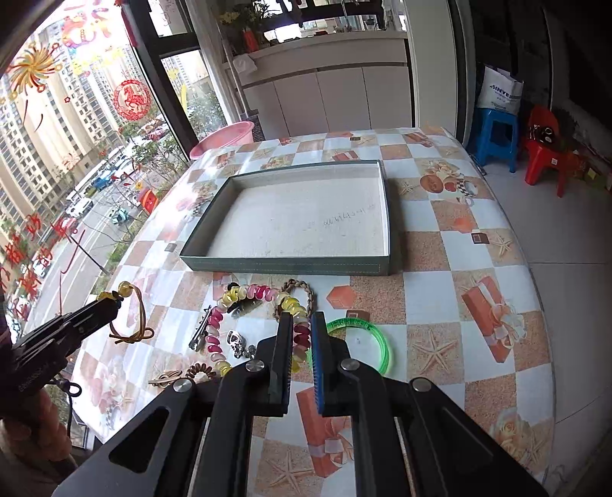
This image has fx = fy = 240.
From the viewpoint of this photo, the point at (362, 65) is 101.0 cm away.
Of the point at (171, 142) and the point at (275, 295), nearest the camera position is the point at (275, 295).
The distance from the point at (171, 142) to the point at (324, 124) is 100.1 cm.
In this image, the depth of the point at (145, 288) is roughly 34.5 cm.
